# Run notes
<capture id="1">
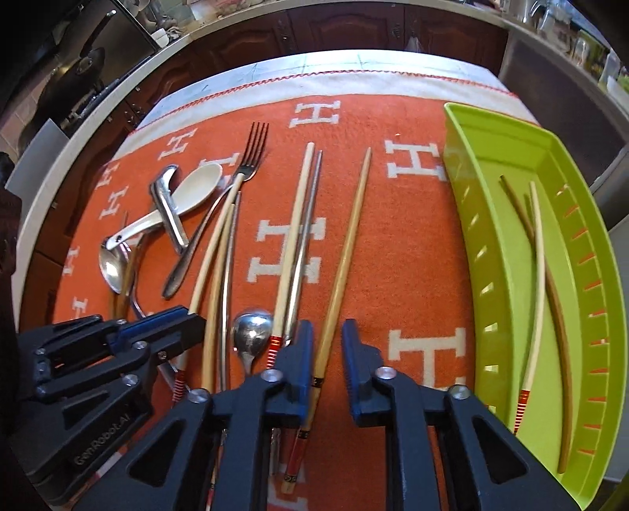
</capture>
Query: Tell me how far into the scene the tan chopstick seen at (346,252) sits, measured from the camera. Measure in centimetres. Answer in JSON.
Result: {"answer_cm": 14.0}
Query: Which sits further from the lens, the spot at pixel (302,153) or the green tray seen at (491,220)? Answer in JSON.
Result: {"answer": "spot at pixel (302,153)"}
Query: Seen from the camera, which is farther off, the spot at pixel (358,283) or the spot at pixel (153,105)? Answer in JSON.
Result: {"answer": "spot at pixel (153,105)"}
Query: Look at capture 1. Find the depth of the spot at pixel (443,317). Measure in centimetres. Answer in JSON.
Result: {"answer_cm": 12.2}
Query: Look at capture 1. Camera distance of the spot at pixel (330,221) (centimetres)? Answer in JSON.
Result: {"answer_cm": 15.2}
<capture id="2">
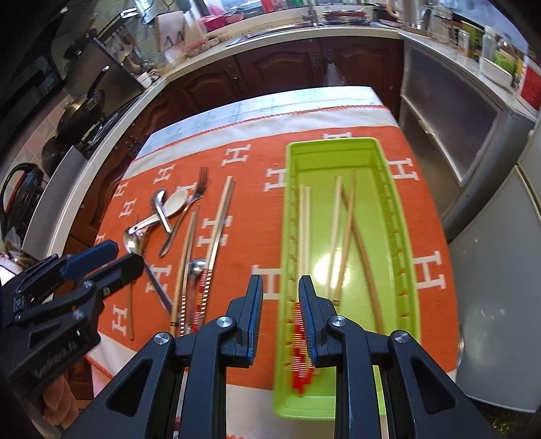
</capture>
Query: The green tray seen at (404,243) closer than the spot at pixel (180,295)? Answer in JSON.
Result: {"answer": true}
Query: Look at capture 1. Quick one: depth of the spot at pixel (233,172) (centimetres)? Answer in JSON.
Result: {"answer_cm": 18.3}
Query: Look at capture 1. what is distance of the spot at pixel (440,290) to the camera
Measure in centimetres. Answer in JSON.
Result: {"answer_cm": 12.7}
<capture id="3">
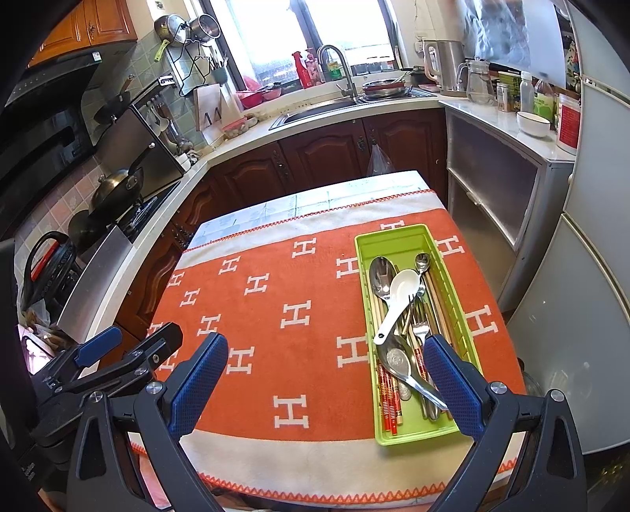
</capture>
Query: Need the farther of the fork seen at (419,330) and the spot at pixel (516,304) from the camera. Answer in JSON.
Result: {"answer": "spot at pixel (516,304)"}
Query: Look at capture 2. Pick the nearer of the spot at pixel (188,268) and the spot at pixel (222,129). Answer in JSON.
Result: {"answer": "spot at pixel (188,268)"}
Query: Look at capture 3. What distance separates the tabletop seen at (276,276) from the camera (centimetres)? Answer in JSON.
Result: {"answer_cm": 43.5}
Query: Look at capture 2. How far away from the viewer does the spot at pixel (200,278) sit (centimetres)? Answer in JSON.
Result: {"answer_cm": 24.3}
